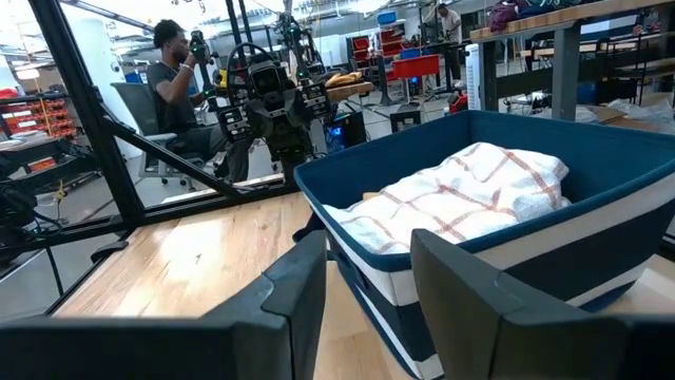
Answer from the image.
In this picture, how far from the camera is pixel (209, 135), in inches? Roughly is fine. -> The camera is 103 in from pixel (209, 135).
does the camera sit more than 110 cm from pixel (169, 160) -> No.
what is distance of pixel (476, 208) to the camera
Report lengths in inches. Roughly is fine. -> About 14 in.
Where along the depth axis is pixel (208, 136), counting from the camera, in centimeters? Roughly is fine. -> The camera is 263 cm from pixel (208, 136).
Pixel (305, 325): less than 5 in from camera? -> Yes.
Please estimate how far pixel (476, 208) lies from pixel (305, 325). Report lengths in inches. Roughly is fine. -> Around 13 in, point to point.
